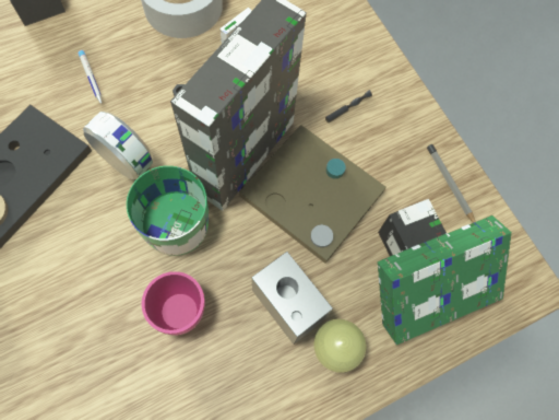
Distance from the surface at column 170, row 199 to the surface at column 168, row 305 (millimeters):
130
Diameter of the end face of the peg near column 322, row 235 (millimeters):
26
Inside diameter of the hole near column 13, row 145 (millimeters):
14
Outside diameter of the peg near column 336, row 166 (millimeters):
23
